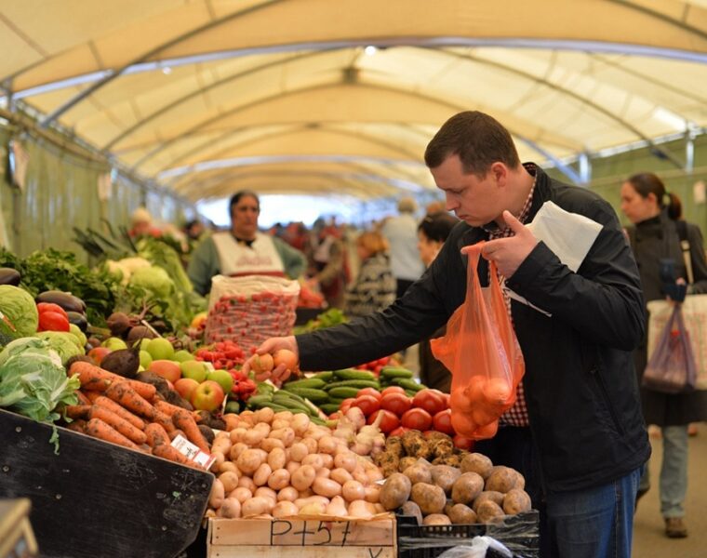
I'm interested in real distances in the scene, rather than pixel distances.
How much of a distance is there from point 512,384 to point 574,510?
41 centimetres

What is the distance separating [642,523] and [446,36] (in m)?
6.14

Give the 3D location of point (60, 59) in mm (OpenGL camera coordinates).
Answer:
(-2786, 2088, -8680)

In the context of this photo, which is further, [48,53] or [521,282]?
[48,53]

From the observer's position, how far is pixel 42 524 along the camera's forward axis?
2.52 meters

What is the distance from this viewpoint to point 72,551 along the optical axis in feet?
8.32

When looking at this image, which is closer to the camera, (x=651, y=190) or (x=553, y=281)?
(x=553, y=281)

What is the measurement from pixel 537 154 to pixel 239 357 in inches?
701

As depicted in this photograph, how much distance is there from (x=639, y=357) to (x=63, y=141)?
6.88 metres

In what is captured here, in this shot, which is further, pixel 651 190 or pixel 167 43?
pixel 167 43

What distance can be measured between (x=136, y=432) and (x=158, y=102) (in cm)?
1200

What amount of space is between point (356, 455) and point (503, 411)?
0.60 metres

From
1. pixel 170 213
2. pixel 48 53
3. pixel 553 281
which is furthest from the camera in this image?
pixel 170 213

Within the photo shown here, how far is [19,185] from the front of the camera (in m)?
7.71

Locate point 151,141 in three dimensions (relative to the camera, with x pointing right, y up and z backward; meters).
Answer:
(-3.86, 2.62, -17.45)

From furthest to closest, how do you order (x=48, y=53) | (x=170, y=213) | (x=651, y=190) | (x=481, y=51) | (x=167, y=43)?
(x=170, y=213)
(x=481, y=51)
(x=167, y=43)
(x=48, y=53)
(x=651, y=190)

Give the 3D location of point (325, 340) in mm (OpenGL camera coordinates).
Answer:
(-100, -218, -3225)

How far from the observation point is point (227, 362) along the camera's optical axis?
446cm

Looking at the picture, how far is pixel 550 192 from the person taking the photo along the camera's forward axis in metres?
2.78

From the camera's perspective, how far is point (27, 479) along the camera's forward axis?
251 centimetres

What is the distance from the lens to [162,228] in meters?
14.4

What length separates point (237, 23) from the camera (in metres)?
9.59

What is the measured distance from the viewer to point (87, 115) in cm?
1176
